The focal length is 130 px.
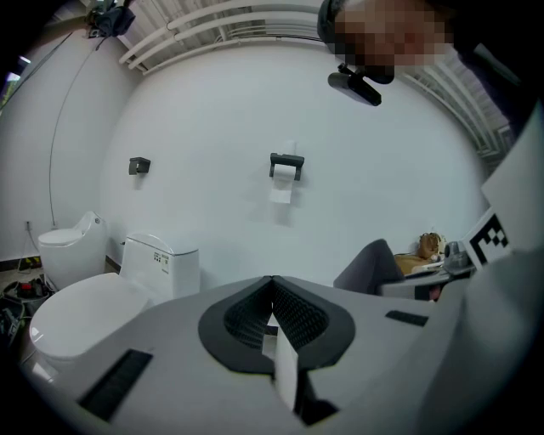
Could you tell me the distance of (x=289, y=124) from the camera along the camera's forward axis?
2.176ft

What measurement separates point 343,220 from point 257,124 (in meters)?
0.76

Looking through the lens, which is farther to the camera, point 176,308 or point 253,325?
point 253,325

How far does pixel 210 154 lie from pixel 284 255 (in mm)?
737

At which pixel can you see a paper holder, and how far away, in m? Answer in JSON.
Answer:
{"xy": [287, 166], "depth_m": 0.573}

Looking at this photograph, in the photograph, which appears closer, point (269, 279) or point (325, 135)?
point (269, 279)

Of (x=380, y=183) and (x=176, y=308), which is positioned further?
(x=380, y=183)

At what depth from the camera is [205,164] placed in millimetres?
696

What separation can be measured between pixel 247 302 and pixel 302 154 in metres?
0.74

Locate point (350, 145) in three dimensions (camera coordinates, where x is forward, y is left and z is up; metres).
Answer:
(0.645, -0.474, 0.424)

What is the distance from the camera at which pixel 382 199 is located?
0.64 m

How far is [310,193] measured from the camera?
0.67 meters

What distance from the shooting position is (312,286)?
8.7 cm

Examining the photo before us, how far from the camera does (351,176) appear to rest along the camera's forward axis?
650mm

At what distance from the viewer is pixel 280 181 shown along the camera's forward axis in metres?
0.63

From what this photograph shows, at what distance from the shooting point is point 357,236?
65.4cm

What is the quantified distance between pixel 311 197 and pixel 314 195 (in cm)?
2.1

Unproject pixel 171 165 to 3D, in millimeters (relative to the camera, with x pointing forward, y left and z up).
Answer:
(712, 686, 348)
